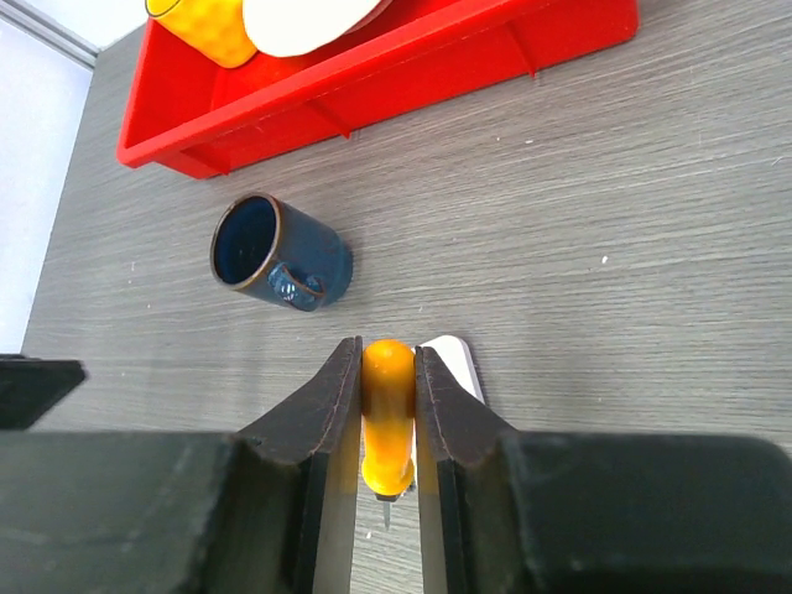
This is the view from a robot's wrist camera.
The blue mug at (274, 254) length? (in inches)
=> roughly 3.7 inches
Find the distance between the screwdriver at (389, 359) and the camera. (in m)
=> roughly 0.132 metres
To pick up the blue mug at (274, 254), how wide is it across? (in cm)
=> roughly 6.0 centimetres
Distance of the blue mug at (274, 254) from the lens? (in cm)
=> roughly 28.1 centimetres
